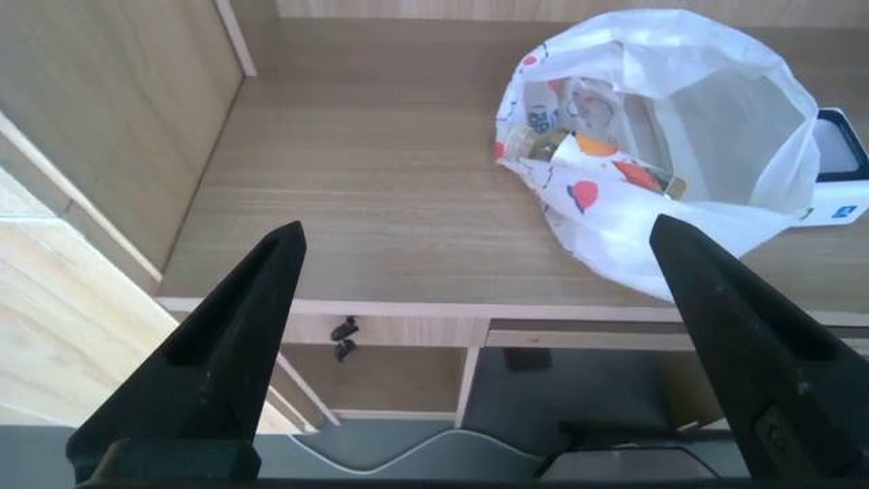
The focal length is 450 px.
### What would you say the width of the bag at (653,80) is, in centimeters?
25.8

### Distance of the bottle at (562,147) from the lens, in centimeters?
44.1

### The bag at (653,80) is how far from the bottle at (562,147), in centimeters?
16.7

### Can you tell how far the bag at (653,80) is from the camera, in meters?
0.506

